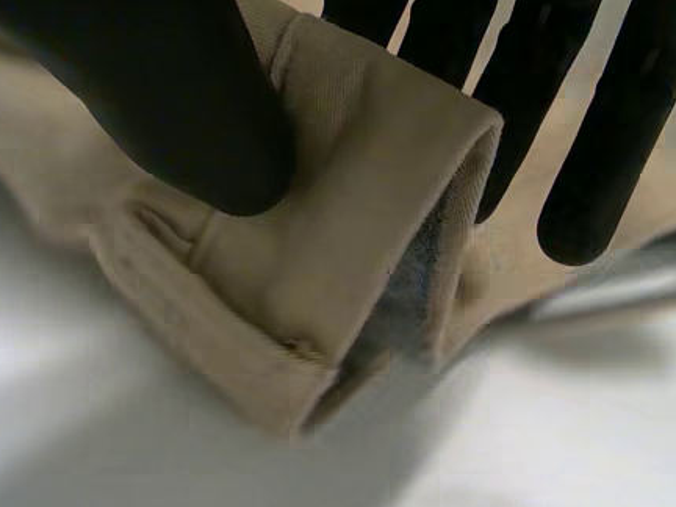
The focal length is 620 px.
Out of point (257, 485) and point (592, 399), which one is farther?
point (592, 399)

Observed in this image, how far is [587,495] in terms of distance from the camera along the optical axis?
22.1 centimetres

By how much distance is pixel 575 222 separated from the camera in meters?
0.119

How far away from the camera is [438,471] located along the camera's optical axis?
0.655 feet

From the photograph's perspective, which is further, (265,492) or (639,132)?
(265,492)

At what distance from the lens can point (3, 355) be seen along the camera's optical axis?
0.538ft

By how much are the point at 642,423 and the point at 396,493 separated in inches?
5.91

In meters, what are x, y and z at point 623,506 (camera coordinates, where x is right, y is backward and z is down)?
(0.108, -0.225, 0.095)

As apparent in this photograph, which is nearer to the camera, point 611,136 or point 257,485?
point 611,136

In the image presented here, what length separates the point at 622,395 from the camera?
283 mm

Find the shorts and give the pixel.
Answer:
(341, 219)

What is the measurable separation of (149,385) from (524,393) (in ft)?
0.495

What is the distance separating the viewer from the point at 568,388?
26.7 centimetres

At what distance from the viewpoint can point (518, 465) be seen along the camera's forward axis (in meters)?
0.217

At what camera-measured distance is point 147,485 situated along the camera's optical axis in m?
0.157

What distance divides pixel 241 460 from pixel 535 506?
4.08 inches

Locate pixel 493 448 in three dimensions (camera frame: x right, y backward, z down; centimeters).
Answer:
(5.6, -21.9, 7.0)

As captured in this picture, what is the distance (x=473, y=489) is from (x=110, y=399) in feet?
0.381
